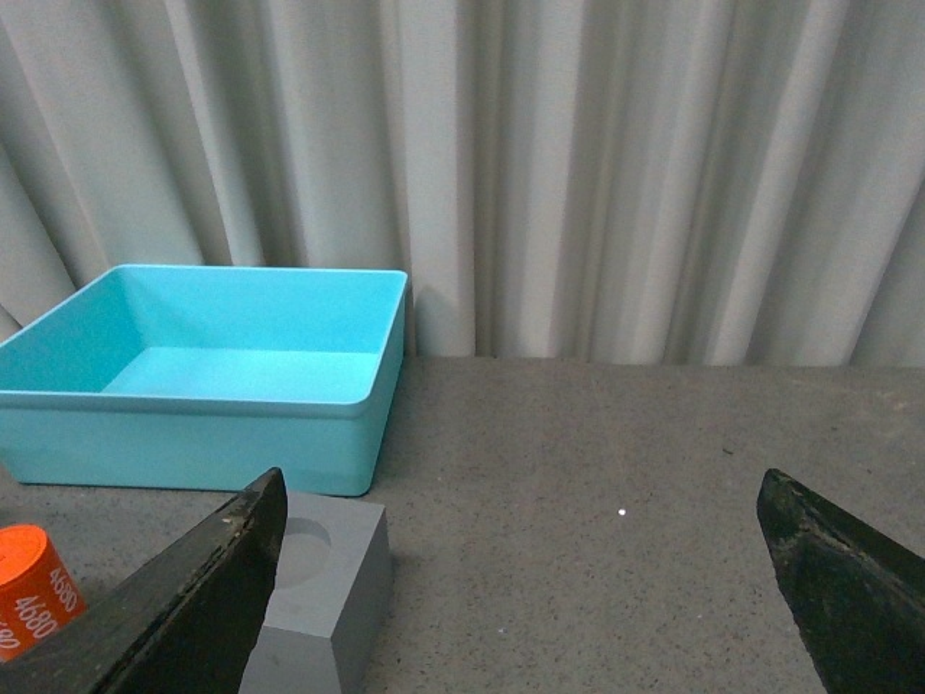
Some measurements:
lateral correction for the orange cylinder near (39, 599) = left
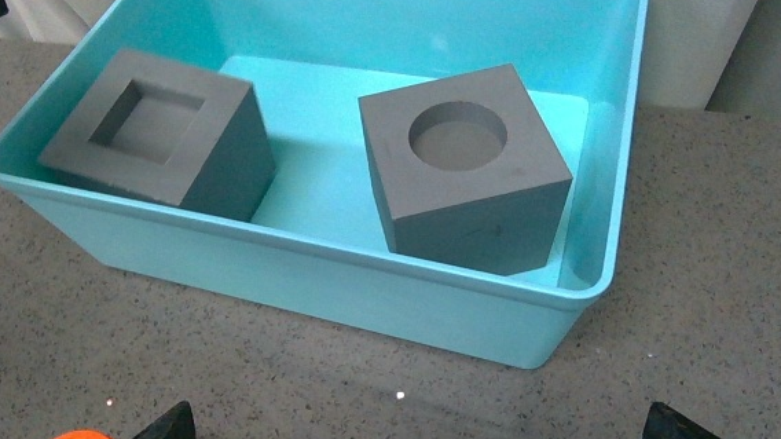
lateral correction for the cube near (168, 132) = left
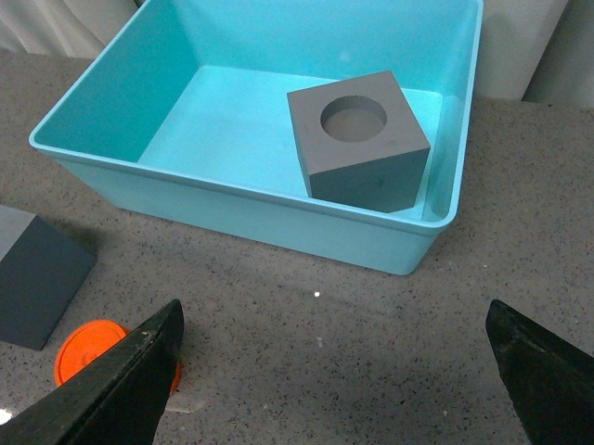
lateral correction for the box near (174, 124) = left
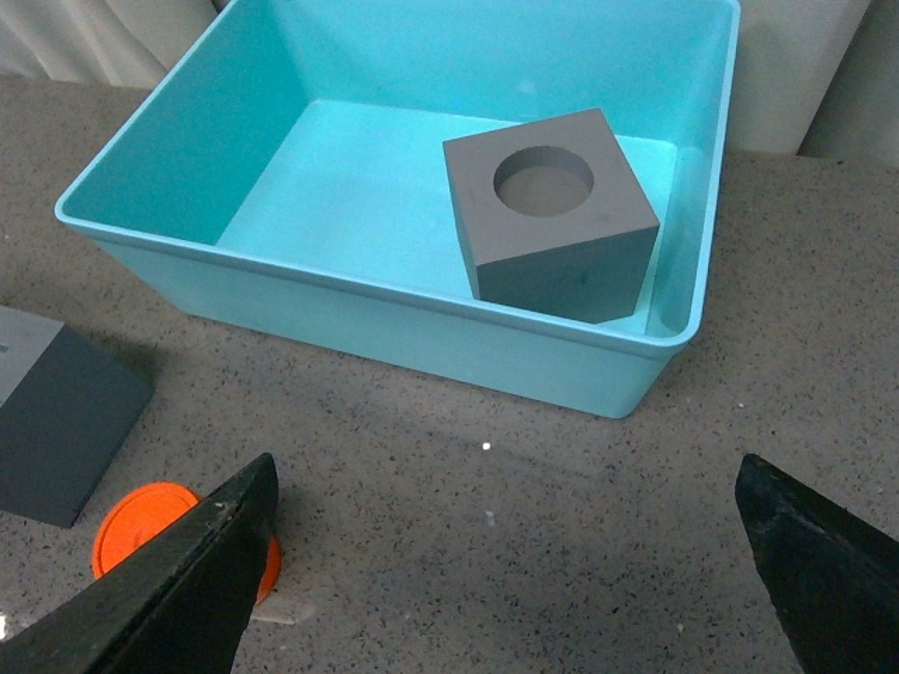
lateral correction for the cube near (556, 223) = right
